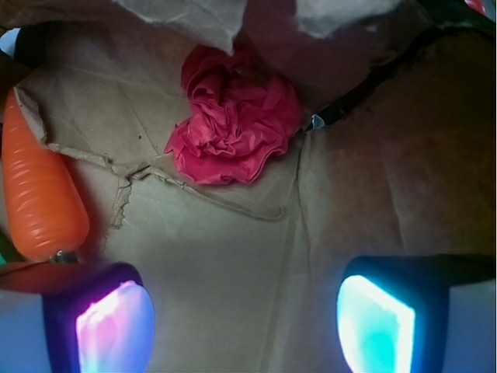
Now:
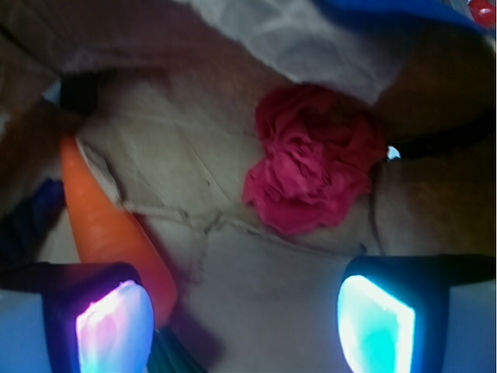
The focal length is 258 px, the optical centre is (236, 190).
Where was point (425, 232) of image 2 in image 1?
[339, 198]
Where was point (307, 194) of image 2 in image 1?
[212, 145]
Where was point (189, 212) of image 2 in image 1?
[115, 160]
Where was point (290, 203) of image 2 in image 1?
[207, 157]
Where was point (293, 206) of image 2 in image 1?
[207, 159]
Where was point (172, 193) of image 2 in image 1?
[101, 142]
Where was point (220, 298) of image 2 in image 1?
[137, 243]
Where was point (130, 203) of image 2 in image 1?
[54, 144]
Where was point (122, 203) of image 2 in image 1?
[46, 143]
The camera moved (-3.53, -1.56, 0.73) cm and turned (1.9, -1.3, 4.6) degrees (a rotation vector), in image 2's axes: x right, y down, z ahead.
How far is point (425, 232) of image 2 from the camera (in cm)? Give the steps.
Match in image 1: (339, 198)
Lens distortion: too large to triangulate
Depth by eye ≈ 11.4 cm
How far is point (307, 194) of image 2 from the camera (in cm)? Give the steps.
Match in image 1: (212, 145)
Lens distortion: small
Corrected for the turn = (212, 145) rotated by (-1.9, 1.3, -4.6) degrees = (215, 156)
Parallax in x = 215 - 307 = -92 px
Pixels from centre = 215 - 236 = -21 px
Depth = (focal length × move right - pixels from centre × move ahead) / parallax = (258 × (-3.53) - (-21) × 0.73) / (-92) = (-910.74 - (-15.33)) / (-92) = -895.41 / (-92) = 9.7 cm
